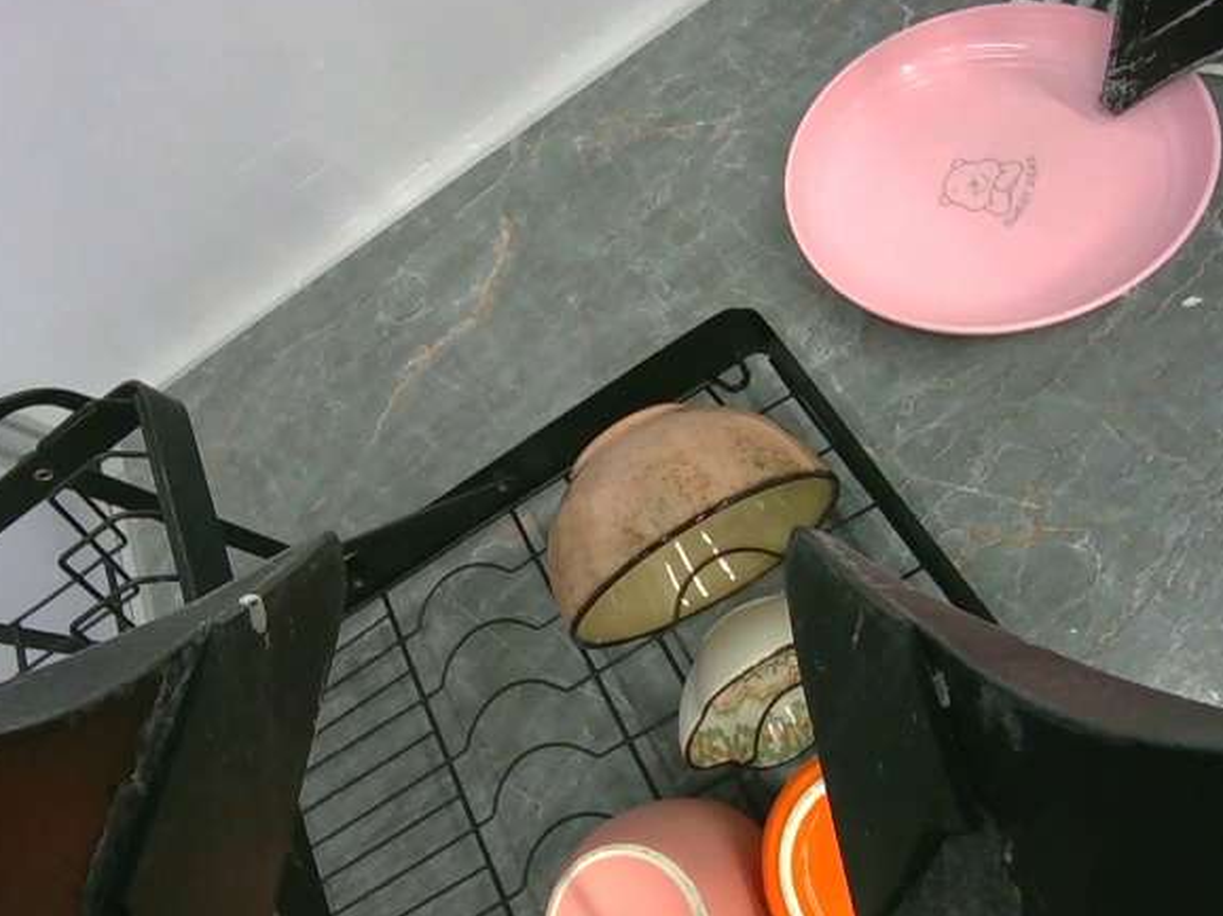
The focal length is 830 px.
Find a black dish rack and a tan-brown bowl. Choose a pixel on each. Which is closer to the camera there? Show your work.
Black dish rack: at (479, 741), depth ≈ 42.5 cm
Tan-brown bowl: at (684, 504), depth ≈ 29.7 cm
Depths: 29.7 < 42.5
Answer: tan-brown bowl
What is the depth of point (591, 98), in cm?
57.1
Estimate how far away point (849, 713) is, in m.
0.12
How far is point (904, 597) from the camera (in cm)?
11.1
